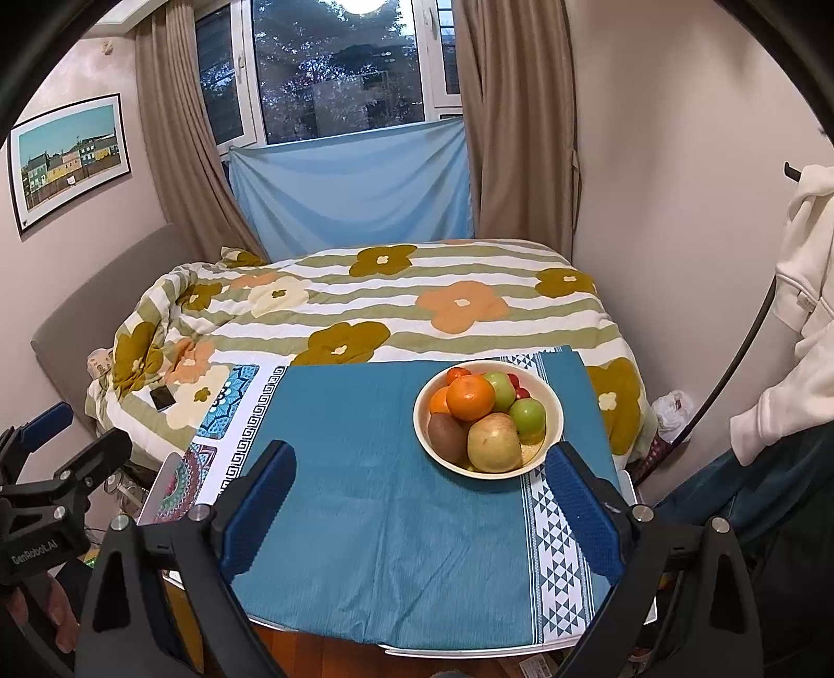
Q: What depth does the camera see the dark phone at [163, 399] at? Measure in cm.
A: 78.3 cm.
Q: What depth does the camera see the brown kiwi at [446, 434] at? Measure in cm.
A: 36.1 cm.
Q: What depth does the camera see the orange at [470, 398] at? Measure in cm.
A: 36.1 cm.
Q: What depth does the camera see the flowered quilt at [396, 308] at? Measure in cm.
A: 100.7 cm.
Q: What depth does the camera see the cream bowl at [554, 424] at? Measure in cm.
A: 38.9 cm.
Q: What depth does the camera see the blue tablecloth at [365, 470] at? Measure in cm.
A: 39.5 cm.
